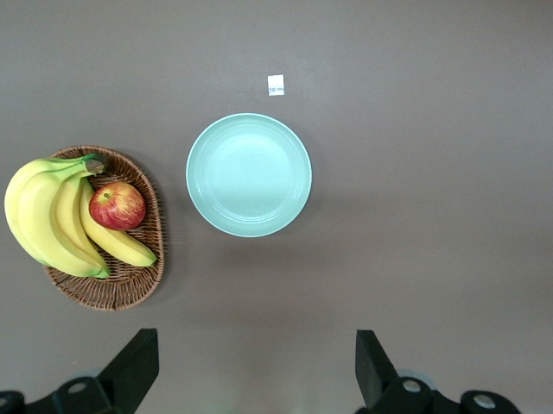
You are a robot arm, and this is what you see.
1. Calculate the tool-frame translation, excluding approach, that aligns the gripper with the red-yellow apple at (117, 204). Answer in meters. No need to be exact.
left: 0.22 meters, up: 0.04 meters
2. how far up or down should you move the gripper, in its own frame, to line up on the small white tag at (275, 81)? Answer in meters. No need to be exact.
up: 0.23 meters
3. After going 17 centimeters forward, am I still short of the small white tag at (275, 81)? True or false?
true
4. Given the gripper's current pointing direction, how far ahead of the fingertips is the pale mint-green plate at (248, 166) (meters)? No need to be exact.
0.39 meters
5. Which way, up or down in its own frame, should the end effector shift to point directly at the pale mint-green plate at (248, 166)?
up
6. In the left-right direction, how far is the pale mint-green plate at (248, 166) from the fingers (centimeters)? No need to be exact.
left: 4 centimeters
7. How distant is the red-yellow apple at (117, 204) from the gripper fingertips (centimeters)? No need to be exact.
40 centimeters
